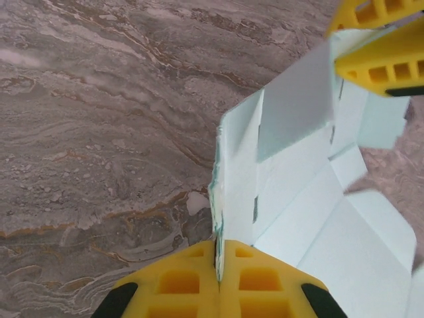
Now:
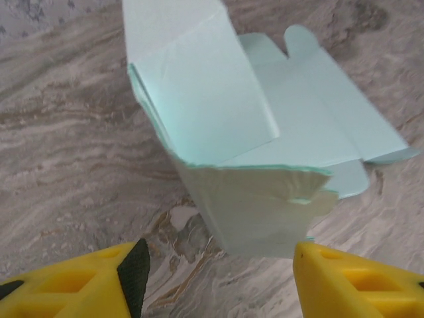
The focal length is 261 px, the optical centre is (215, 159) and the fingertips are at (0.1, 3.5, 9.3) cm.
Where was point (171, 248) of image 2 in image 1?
[179, 227]
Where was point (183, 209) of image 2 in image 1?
[200, 197]
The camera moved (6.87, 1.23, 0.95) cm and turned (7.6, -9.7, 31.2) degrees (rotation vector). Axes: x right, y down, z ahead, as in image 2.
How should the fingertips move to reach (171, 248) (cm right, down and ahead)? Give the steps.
Same point in image 1: (179, 227)
Lens distortion: small
Corrected for the turn = (179, 227) rotated by (-7.6, 9.7, -31.2) degrees = (273, 262)
Parallax in x = 273 - 171 = 102 px
Pixels from centre = 273 - 215 = 58 px
Depth = (focal length · move right - pixels from centre · move ahead) / parallax = (261 · 6.87 - 58 · 0.95) / 102 = (1793.07 - 55.1) / 102 = 1737.97 / 102 = 17.0 cm
Right of the camera = (x - centre x) · depth / focal length = (171 - 215) · 17.0 / 261 = -2.9 cm
Down from the camera = (y - centre y) · depth / focal length = (248 - 159) · 17.0 / 261 = 5.8 cm
Offset = (right, down, depth) - fingertips = (-2.9, 5.8, 17.0) - (0.1, 3.5, 9.3) = (-3.0, 2.3, 7.7) cm
Between the fingers? no
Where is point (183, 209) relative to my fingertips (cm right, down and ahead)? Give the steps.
Same point in image 1: (200, 197)
Lens distortion: small
Corrected for the turn = (200, 197) rotated by (-7.6, 9.7, -31.2) degrees = (275, 223)
Parallax in x = 275 - 183 = 92 px
Pixels from centre = 275 - 215 = 60 px
Depth = (focal length · move right - pixels from centre · move ahead) / parallax = (261 · 6.87 - 60 · 0.95) / 92 = (1793.07 - 57) / 92 = 1736.07 / 92 = 18.9 cm
Right of the camera = (x - centre x) · depth / focal length = (183 - 215) · 18.9 / 261 = -2.3 cm
Down from the camera = (y - centre y) · depth / focal length = (209 - 159) · 18.9 / 261 = 3.6 cm
Offset = (right, down, depth) - fingertips = (-2.3, 3.6, 18.9) - (0.1, 3.5, 9.3) = (-2.4, 0.1, 9.6) cm
Between the fingers? no
